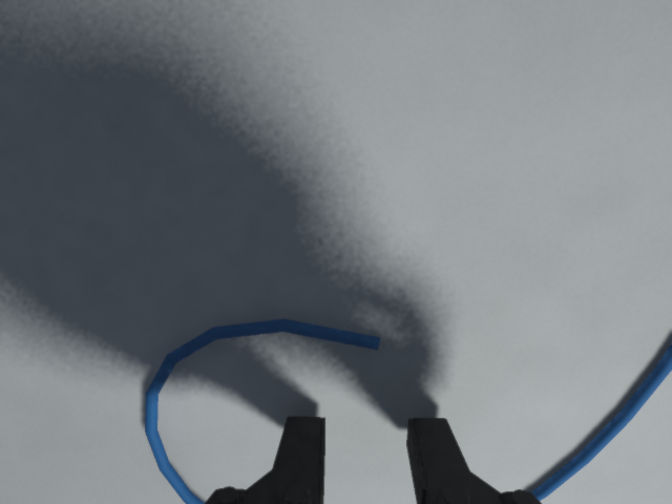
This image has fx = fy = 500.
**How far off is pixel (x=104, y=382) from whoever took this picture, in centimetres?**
Estimated at 13.8 centimetres.

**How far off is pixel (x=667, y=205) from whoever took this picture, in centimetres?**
Estimated at 11.8 centimetres.

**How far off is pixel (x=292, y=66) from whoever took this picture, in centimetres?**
Estimated at 10.6 centimetres.

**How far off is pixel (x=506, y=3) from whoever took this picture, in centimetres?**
Estimated at 10.1 centimetres.

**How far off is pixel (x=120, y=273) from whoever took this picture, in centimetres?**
Estimated at 12.5 centimetres.

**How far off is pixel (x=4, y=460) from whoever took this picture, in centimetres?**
Estimated at 15.0 centimetres.

